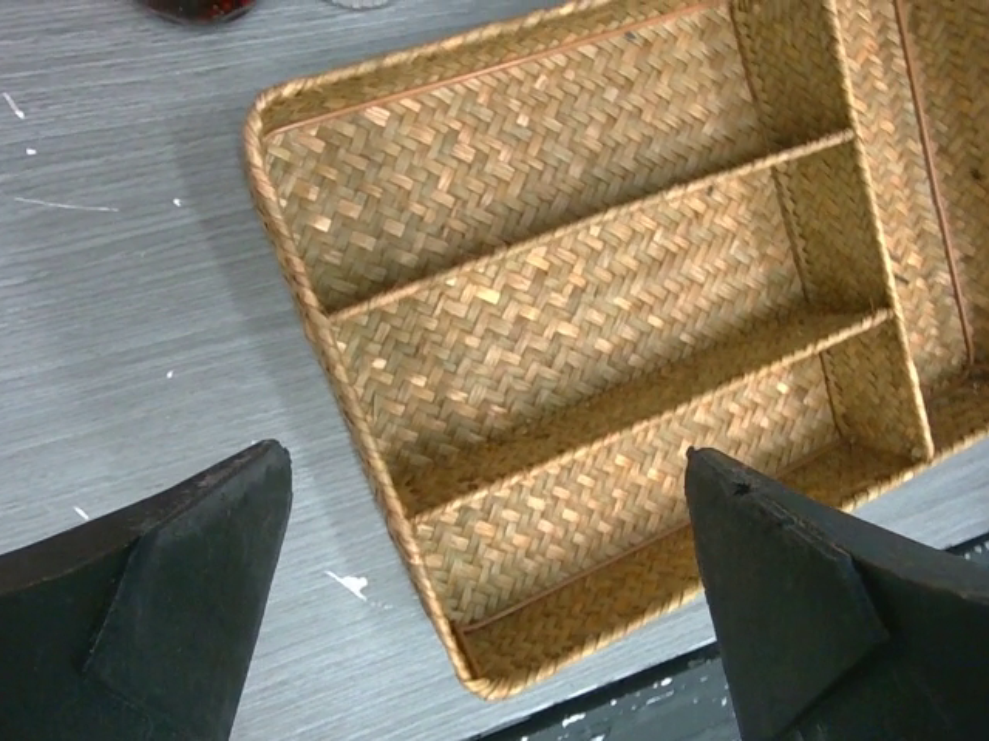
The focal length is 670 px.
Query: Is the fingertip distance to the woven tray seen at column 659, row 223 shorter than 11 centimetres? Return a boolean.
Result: False
